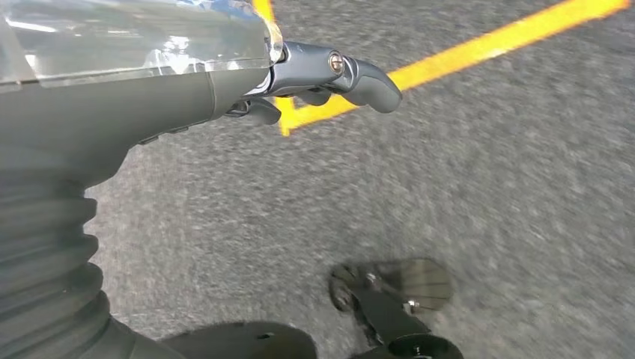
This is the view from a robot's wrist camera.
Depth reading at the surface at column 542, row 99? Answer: 332 millimetres
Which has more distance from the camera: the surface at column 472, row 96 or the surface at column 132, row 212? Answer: the surface at column 132, row 212
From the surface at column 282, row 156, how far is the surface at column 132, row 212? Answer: 277 millimetres
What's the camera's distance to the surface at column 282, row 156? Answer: 429 millimetres
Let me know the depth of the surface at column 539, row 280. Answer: 329 millimetres
